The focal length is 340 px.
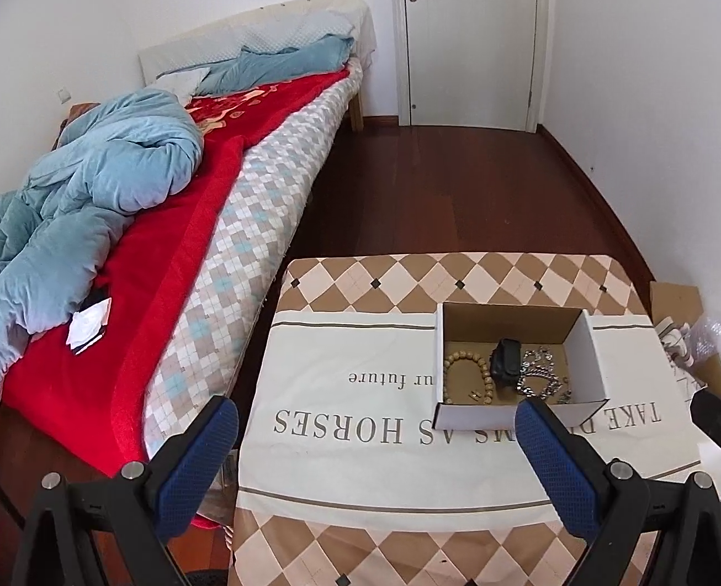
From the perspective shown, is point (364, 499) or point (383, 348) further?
point (383, 348)

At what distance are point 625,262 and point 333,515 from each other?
137.7cm

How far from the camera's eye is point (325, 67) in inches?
54.47

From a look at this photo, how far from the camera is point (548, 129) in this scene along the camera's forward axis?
1751 mm

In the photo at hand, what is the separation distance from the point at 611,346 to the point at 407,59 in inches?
78.18

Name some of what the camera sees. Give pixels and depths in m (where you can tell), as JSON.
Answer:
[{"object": "black wristband", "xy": [504, 360], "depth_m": 0.324}, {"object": "open cardboard box", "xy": [590, 355], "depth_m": 0.306}, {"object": "bed", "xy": [206, 233], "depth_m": 0.554}, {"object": "wooden bead bracelet", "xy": [460, 366]}]

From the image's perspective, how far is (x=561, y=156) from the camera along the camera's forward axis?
5.276 feet

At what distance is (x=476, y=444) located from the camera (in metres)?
0.32

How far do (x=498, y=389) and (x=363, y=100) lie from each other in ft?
6.83

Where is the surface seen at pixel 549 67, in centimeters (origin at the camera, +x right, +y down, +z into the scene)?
(115.3, -142.1, 152.3)

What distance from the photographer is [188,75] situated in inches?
61.89

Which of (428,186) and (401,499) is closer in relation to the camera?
(401,499)

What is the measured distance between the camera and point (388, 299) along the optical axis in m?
0.46

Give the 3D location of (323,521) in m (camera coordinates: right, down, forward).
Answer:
(-0.039, 0.225, 0.280)

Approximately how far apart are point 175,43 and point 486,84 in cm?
203.8

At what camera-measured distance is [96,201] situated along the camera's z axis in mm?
556

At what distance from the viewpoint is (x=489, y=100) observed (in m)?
1.81

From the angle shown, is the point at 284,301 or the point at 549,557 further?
the point at 284,301
